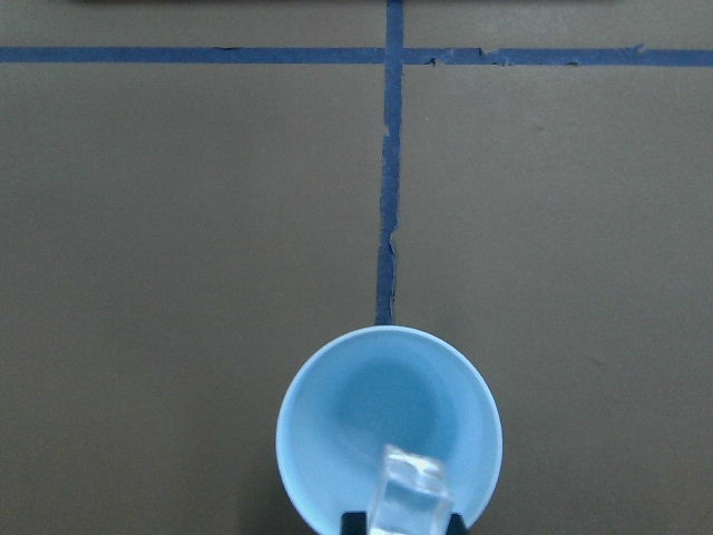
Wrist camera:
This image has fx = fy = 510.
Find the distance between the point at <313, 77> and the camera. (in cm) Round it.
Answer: 29 cm.
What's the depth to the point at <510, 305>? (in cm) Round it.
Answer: 26 cm.
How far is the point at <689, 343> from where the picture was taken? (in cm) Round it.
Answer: 25 cm.
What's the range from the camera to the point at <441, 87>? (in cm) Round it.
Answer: 28 cm.
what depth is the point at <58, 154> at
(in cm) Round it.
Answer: 29 cm.
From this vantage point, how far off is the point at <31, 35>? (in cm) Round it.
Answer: 30 cm.
